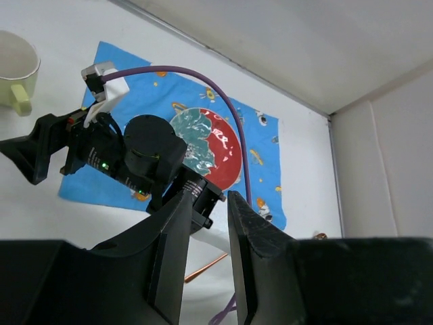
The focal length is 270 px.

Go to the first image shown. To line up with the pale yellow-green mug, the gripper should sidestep left.
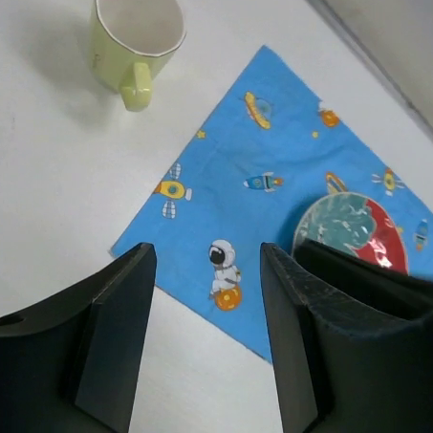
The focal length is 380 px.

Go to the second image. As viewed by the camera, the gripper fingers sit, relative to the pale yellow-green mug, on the right.
